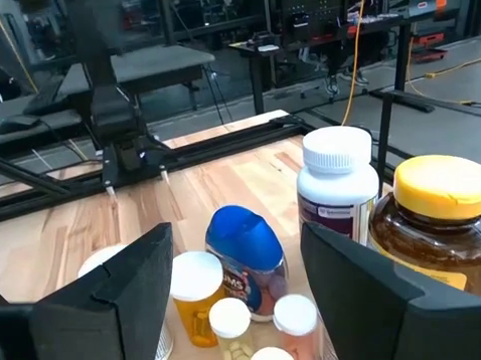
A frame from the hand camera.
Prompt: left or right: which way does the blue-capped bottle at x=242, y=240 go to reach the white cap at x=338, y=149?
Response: Right

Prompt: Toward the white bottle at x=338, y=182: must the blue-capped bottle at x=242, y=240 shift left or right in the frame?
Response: Right

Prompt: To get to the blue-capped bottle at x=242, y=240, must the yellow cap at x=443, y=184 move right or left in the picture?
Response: Left

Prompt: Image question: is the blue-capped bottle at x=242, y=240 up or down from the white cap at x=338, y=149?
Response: Down

